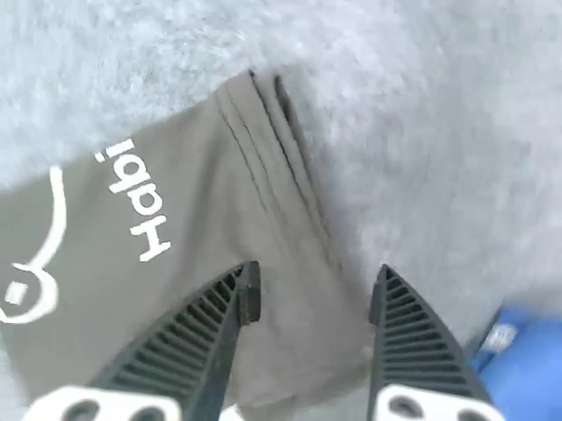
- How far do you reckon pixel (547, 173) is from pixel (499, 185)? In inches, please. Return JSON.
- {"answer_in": 1.1}
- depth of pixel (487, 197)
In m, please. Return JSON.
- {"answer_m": 0.215}
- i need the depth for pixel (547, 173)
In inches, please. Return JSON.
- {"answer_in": 8.5}
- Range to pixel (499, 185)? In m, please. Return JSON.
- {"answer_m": 0.215}
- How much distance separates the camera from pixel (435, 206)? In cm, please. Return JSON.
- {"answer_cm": 21.3}
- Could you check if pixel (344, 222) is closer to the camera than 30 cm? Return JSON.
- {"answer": true}
